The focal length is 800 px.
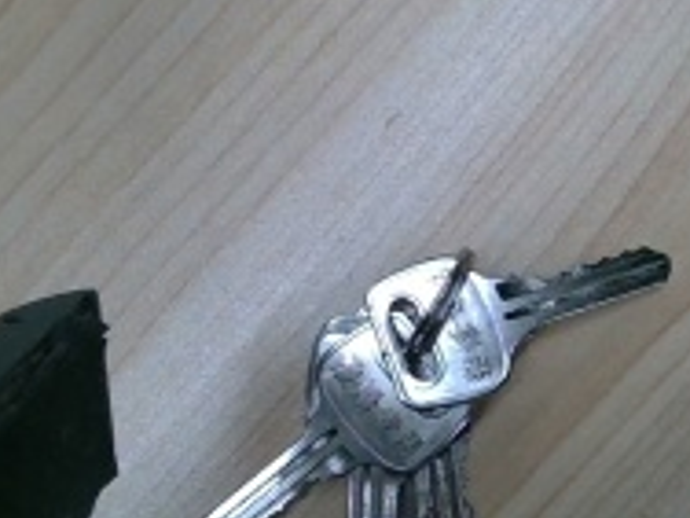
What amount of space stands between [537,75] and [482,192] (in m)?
0.023

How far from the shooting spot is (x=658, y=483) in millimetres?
131

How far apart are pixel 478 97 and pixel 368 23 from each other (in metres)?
0.024

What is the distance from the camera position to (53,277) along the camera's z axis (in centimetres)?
14.6

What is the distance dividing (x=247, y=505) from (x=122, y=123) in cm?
7.3

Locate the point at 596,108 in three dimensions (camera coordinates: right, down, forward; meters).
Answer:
(0.044, -0.026, 0.139)

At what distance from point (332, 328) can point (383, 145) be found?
0.034m

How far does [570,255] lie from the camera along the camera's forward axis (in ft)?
0.450

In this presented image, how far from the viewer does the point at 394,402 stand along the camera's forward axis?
0.440ft

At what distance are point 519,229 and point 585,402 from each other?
3.2cm

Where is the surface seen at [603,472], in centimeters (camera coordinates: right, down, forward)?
(4.4, 3.6, 13.2)

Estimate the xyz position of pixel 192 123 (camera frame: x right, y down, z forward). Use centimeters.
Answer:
(-2.8, -2.5, 14.7)

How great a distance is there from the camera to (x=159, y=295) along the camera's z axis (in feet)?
0.470

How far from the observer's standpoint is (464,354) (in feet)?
0.439

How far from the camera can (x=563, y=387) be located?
0.135m

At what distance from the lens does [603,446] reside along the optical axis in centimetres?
13.3

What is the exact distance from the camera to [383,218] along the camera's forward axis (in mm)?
141

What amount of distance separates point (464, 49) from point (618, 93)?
0.028 meters
